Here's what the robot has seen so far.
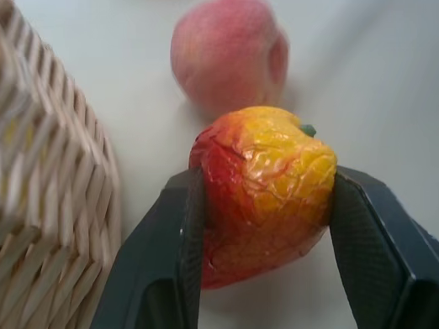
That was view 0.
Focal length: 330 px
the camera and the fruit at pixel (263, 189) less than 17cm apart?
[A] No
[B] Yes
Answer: B
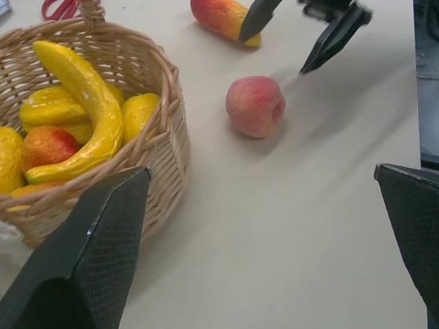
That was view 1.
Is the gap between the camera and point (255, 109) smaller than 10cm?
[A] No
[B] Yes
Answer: A
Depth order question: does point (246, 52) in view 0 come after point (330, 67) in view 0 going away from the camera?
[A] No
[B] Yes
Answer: A
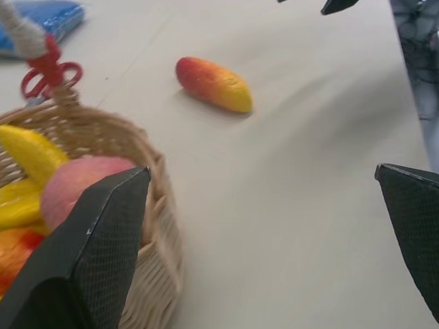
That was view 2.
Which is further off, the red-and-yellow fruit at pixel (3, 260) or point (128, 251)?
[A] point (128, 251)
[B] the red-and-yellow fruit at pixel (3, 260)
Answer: B
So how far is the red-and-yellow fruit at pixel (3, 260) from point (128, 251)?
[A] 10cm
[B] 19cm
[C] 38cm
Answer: B
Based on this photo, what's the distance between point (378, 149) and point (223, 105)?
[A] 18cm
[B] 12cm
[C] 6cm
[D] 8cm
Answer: A
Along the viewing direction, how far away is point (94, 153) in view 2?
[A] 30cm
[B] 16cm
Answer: A
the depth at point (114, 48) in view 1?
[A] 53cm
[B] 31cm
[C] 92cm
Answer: B
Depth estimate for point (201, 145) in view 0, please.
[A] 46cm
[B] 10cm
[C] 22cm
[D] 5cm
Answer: B
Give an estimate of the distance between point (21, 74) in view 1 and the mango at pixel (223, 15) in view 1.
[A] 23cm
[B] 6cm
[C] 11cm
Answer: A
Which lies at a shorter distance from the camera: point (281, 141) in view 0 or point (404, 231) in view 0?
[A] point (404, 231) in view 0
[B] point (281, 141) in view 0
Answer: A
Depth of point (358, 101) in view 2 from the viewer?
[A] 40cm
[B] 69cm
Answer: A
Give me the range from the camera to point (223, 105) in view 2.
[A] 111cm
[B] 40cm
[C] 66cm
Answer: B
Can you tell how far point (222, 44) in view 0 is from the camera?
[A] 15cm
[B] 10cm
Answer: A
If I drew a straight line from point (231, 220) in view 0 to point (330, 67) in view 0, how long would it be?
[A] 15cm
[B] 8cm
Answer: A
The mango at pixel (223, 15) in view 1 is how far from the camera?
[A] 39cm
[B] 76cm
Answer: A
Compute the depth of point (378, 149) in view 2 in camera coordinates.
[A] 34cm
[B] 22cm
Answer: A
